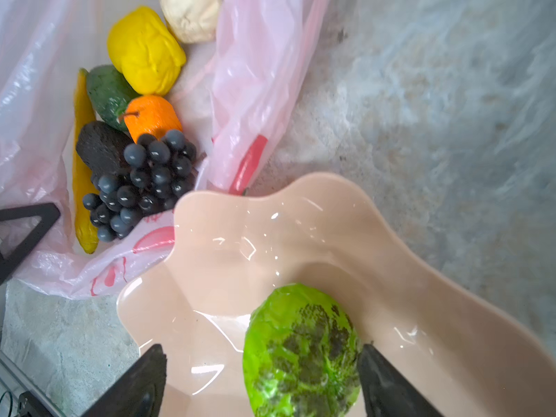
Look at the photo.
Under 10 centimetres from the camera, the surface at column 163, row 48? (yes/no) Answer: no
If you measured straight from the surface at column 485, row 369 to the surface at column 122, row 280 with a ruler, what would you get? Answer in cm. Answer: 24.3 centimetres
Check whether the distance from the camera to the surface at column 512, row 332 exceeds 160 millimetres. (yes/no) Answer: no
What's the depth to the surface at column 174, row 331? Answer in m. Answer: 0.188 metres
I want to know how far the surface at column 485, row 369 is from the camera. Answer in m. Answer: 0.099 metres
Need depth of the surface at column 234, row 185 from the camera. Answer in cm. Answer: 15.2 centimetres
